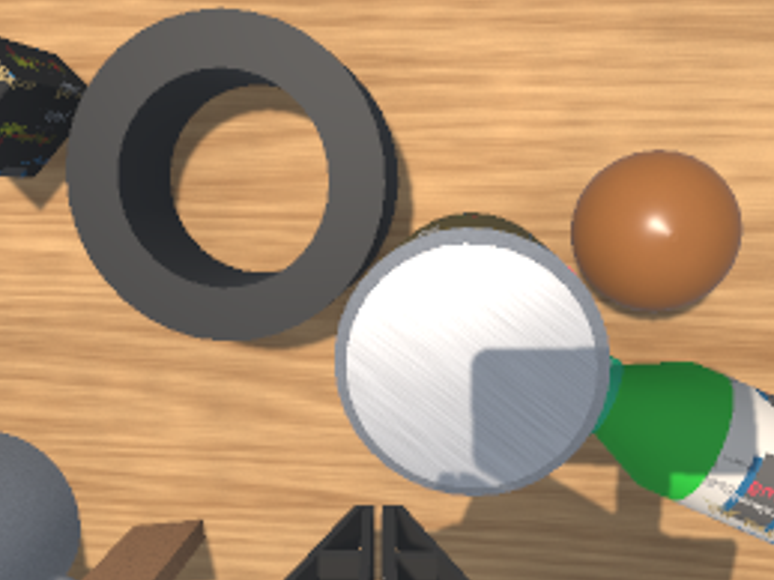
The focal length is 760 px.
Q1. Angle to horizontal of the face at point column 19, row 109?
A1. About 90 deg

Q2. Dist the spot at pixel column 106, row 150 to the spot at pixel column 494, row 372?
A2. About 16.1 cm

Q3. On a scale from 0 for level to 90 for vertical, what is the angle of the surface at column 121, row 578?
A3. About 88 deg

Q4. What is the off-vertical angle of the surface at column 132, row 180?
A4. About 1 deg

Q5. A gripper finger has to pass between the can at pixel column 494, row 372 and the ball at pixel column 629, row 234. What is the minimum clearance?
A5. About 0.6 cm

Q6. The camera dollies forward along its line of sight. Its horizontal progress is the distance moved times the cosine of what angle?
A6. About 80 deg

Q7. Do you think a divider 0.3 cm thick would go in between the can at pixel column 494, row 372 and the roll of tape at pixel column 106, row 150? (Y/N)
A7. Y

